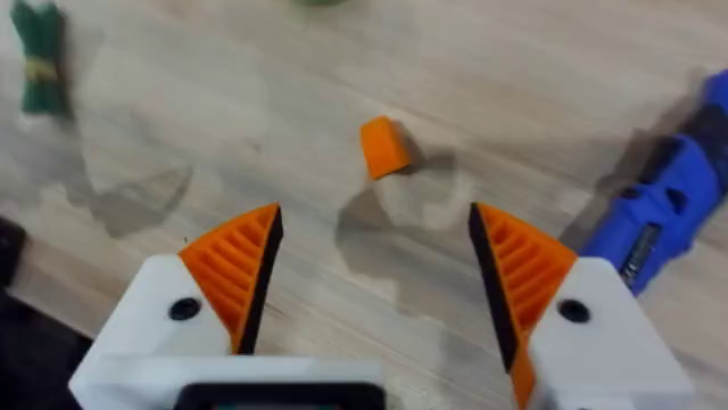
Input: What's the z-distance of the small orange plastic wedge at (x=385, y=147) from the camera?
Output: 30 cm.
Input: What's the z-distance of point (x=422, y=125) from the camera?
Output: 34 cm.
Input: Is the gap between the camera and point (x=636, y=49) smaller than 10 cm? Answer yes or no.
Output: No.
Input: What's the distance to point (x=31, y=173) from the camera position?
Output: 40 cm.
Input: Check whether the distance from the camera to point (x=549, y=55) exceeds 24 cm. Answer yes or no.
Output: Yes.
